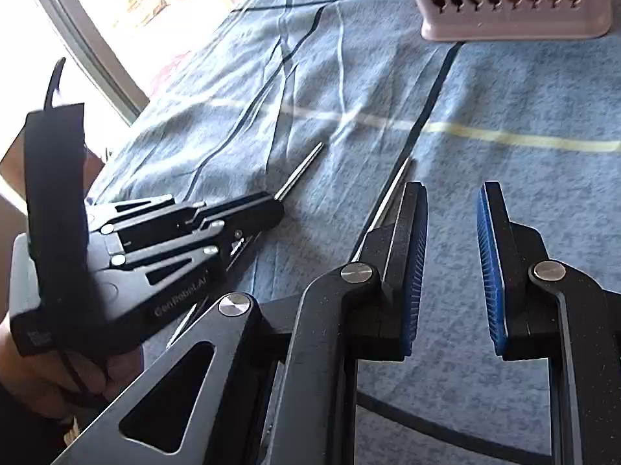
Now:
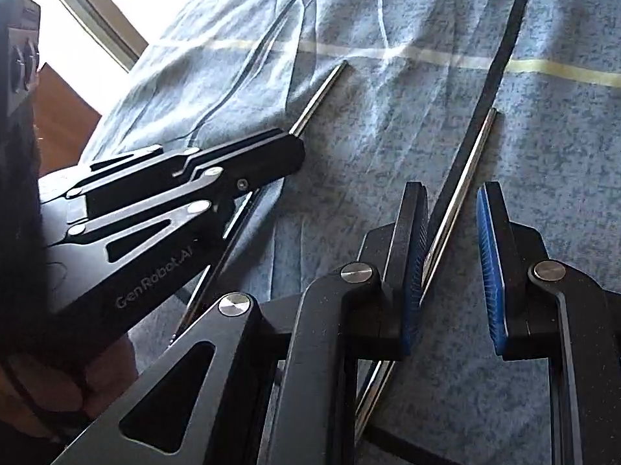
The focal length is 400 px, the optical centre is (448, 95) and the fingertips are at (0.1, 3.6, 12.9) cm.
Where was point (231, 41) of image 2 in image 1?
[227, 100]
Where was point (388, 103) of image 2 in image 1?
[341, 153]
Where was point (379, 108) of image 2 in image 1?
[335, 156]
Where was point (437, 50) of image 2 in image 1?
[378, 116]
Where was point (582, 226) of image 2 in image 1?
[461, 234]
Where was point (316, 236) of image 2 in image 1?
[287, 261]
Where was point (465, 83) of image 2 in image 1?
[394, 139]
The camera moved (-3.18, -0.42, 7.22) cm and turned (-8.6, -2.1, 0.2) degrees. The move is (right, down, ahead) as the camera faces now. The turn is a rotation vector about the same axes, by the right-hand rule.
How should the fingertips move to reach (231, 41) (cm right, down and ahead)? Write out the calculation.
In image 1: (227, 100)
Lens distortion: too large to triangulate
Depth ≈ 26.2 cm
Right of the camera ≈ -16.0 cm
Down from the camera ≈ -4.0 cm
Offset = (right, down, depth) - fingertips = (-16.0, -4.0, 26.2) - (0.1, 3.6, 12.9) = (-16.1, -7.6, 13.3) cm
If I closed now, would that point be between the fingertips? no
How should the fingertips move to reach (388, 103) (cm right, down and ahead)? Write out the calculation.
In image 1: (341, 153)
Lens distortion: too large to triangulate
Depth ≈ 17.9 cm
Right of the camera = (x - centre x) · depth / focal length = (388 - 448) · 17.9 / 400 = -2.7 cm
Down from the camera = (y - centre y) · depth / focal length = (103 - 95) · 17.9 / 400 = 0.4 cm
Offset = (right, down, depth) - fingertips = (-2.7, 0.4, 17.9) - (0.1, 3.6, 12.9) = (-2.8, -3.2, 5.0) cm
If I closed now, would that point be between the fingertips? no
